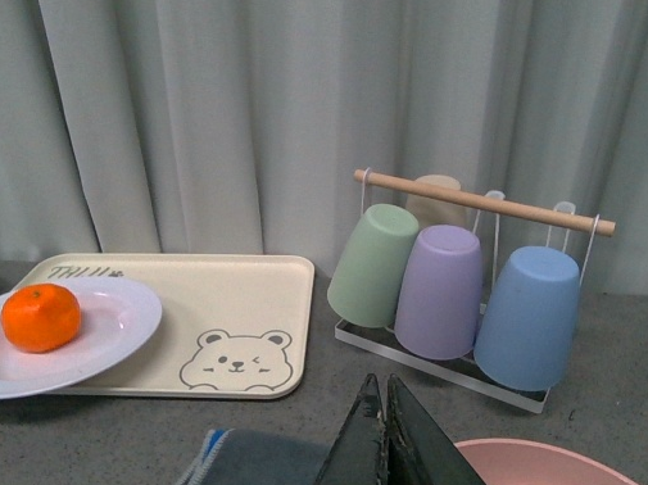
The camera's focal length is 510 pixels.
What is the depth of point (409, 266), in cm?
45.2
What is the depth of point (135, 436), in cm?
45.3
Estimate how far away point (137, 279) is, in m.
0.69
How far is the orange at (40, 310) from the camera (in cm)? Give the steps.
Actual span ≈ 7.2 cm
Opposite edges: (40, 284), (40, 352)
Span in pixels = 352 - 284 = 68 px
Depth = focal length · actual span / span in pixels = 510 · 7.2 / 68 = 54.0 cm
